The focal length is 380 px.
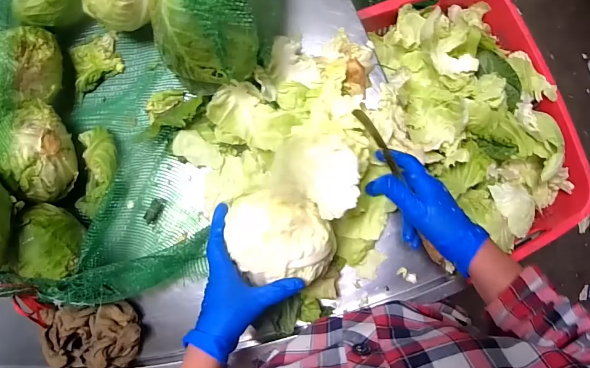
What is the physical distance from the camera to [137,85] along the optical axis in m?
0.544

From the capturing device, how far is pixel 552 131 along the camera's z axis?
0.650m

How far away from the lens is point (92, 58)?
53.7 cm

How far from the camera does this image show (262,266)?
39.3 cm

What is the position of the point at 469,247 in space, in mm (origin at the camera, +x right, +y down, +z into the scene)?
(180, 69, 360)

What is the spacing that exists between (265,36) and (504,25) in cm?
61.5

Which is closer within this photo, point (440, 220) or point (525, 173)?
point (440, 220)

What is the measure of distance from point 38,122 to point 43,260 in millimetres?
192

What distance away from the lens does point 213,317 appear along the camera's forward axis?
1.229 ft

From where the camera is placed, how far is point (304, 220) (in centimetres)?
40.5

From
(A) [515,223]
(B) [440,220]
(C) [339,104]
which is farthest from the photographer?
(A) [515,223]

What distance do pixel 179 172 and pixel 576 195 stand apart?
80.8 centimetres

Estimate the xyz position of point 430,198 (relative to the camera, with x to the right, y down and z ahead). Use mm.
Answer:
(140, 17, 377)

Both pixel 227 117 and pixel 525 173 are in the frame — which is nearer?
pixel 227 117

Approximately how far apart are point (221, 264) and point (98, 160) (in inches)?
9.91

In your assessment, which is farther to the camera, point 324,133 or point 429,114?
point 429,114

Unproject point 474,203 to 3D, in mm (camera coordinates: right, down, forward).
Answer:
(352, 45, 688)

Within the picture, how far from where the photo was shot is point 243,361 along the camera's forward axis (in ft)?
1.489

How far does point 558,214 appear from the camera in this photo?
2.270 ft

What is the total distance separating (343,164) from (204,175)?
0.211 meters

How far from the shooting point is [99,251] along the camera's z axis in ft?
1.531

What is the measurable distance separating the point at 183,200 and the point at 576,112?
56.11 inches

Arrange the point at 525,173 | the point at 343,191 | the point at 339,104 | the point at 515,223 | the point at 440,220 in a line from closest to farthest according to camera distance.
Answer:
1. the point at 440,220
2. the point at 343,191
3. the point at 339,104
4. the point at 515,223
5. the point at 525,173
